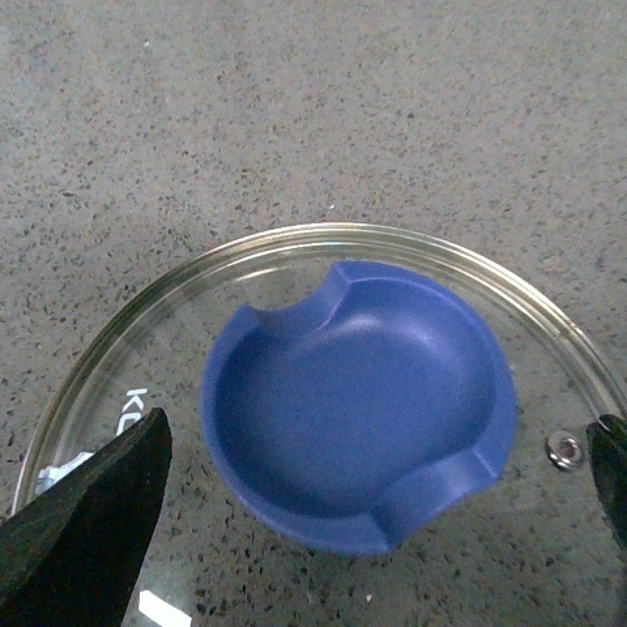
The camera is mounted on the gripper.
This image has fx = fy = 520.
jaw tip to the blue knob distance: 0.4 cm
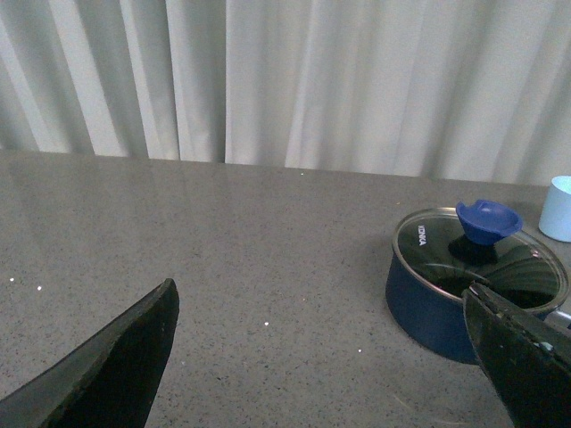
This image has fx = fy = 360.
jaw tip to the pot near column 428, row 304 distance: 27.6 cm
